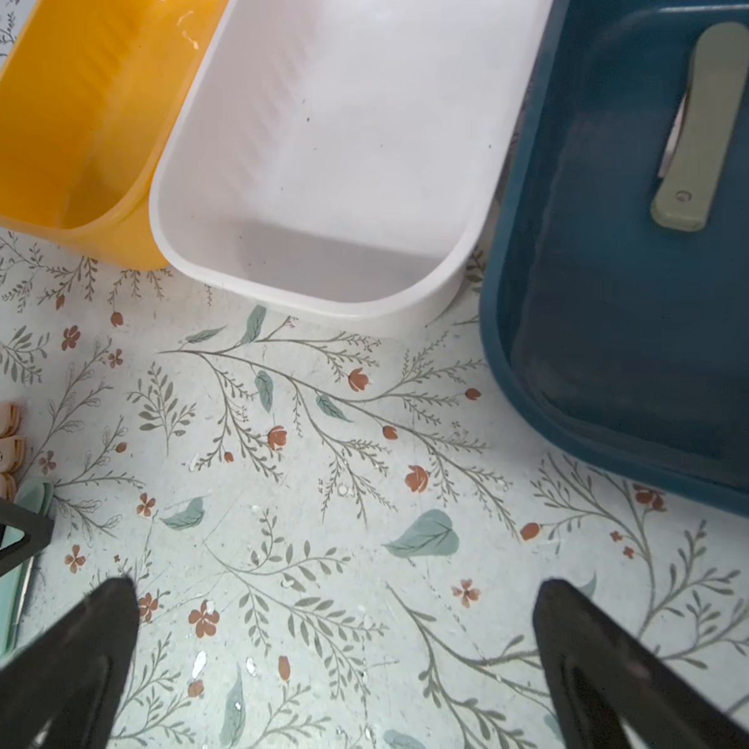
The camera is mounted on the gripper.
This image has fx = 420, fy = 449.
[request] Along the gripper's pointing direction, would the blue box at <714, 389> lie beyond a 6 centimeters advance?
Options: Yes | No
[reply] Yes
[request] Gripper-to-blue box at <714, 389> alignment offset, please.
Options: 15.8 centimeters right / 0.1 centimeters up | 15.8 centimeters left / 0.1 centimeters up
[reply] 15.8 centimeters right / 0.1 centimeters up
